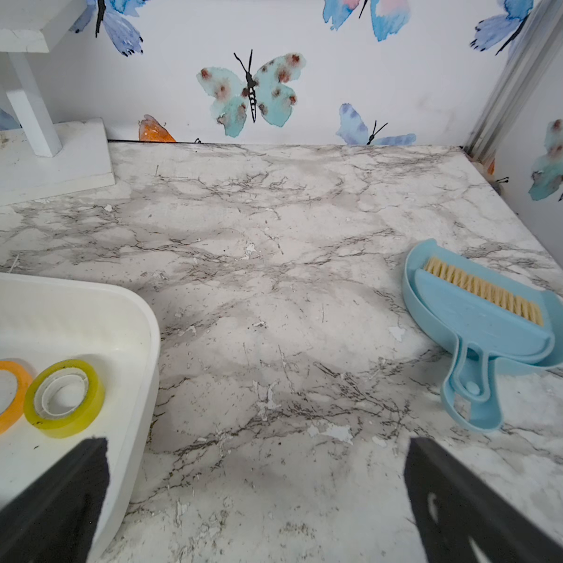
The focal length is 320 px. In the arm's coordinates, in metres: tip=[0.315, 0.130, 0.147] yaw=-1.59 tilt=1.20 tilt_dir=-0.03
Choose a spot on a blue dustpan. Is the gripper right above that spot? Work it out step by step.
Blue dustpan: pixel (485, 417)
Where the gripper would land: (244, 523)
Gap right in the image ≈ 0.160 m
Gap up in the image ≈ 0.052 m
Image right, in the arm's axes = (cos(yaw), sin(yaw)) = (cos(-1.59), sin(-1.59)) = (-0.019, -1.000)
Image up, in the arm's axes = (-sin(yaw), cos(yaw)) = (1.000, -0.019)
Move = gap right × image right + gap up × image up = 0.160 × (-0.019, -1.000) + 0.052 × (1.000, -0.019) = (0.049, -0.161) m
Goal = tip + move = (0.315, 0.130) + (0.049, -0.161) = (0.364, -0.031) m
Length of the move = √(0.049² + (-0.161)²) = 0.168 m
Lined up (within 0.02 m)? 0.168 ≥ 0.02, so no
